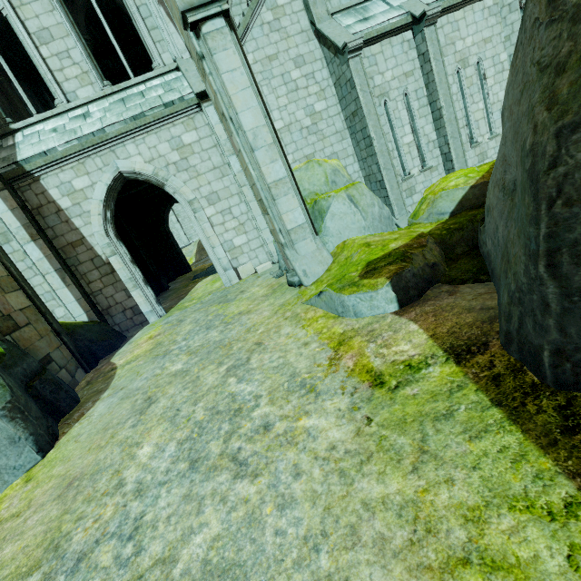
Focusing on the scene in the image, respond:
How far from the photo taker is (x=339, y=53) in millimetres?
10156

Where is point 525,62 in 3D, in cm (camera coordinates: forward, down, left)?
(250, -196, -202)

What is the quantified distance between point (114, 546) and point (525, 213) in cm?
439

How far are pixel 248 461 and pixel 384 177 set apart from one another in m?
11.0

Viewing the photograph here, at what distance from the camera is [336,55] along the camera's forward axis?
1038cm

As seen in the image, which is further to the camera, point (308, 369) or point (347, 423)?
point (308, 369)

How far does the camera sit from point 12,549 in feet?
9.92

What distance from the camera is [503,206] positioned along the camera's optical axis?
11.7 feet

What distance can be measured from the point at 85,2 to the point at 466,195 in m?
15.3

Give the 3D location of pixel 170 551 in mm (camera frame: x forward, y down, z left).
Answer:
(2281, 2050, 945)

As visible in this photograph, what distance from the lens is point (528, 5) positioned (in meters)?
2.36

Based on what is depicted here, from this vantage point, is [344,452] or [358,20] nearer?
[344,452]

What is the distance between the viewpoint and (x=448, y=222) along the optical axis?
6.30 m

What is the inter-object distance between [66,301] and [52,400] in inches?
191

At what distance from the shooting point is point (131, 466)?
136 inches

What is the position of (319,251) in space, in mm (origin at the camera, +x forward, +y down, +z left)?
(6852, -931, -674)

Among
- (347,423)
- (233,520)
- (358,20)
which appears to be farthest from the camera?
(358,20)

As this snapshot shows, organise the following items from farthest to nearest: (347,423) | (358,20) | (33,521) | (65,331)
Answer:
(358,20) → (65,331) → (33,521) → (347,423)

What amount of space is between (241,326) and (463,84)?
521 inches

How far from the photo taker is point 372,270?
15.1 ft

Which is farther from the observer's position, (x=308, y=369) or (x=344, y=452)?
(x=308, y=369)

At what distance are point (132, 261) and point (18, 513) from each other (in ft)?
25.5

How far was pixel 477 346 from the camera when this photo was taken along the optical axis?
9.50ft
